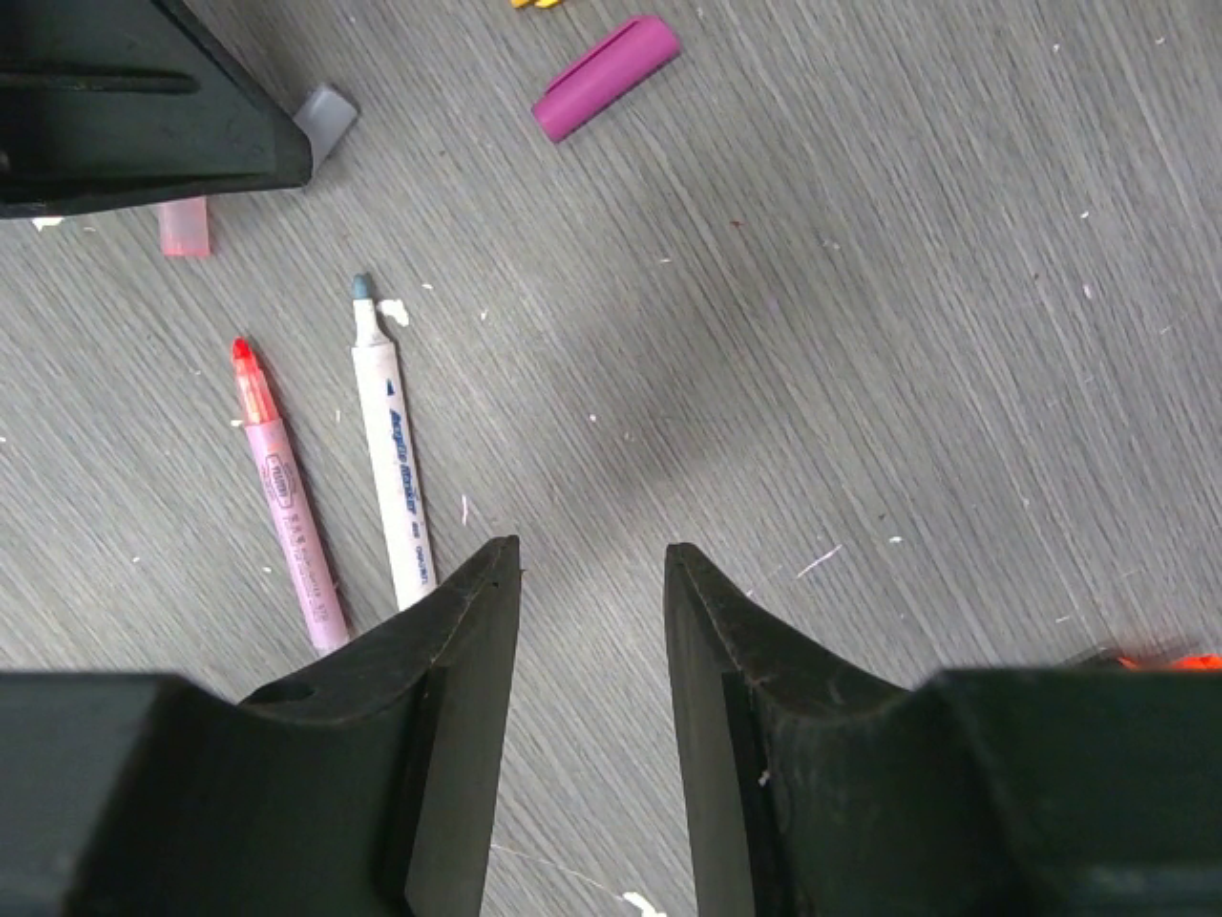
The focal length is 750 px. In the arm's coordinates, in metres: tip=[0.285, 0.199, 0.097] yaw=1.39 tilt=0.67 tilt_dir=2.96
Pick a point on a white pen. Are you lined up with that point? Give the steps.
White pen: pixel (375, 362)
Spot straight below the gripper: (594, 468)
Gap right in the image ≈ -0.064 m
Gap up in the image ≈ 0.034 m
Image right, in the arm's axes = (cos(yaw), sin(yaw)) = (cos(1.39), sin(1.39)) = (0.180, 0.984)
Image up, in the arm's axes = (-sin(yaw), cos(yaw)) = (-0.984, 0.180)
Move = gap right · image right + gap up · image up = -0.064 · (0.180, 0.984) + 0.034 · (-0.984, 0.180) = (-0.045, -0.057) m
New position = tip + move = (0.285, 0.199) + (-0.045, -0.057) = (0.240, 0.142) m
Length of the move = √((-0.045)² + (-0.057)²) = 0.073 m
Lined up (within 0.02 m)? 0.073 ≥ 0.02, so no
